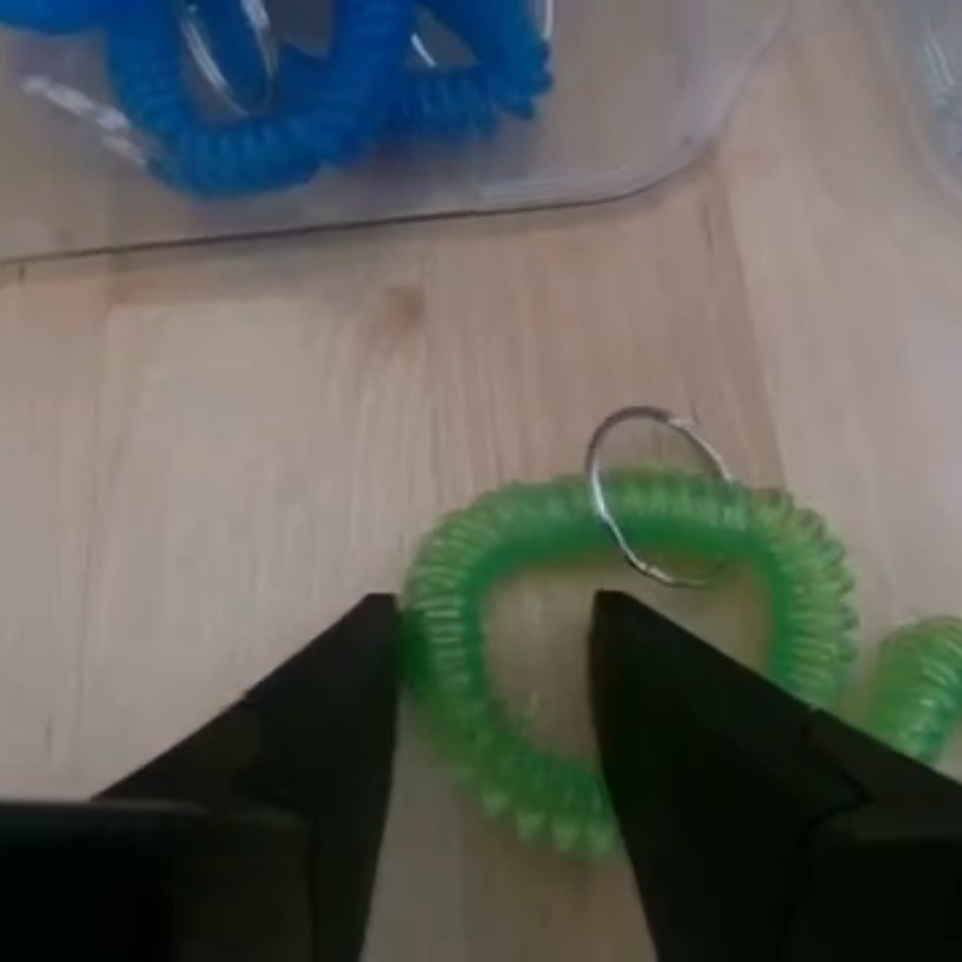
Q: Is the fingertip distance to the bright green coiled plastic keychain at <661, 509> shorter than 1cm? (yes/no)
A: no
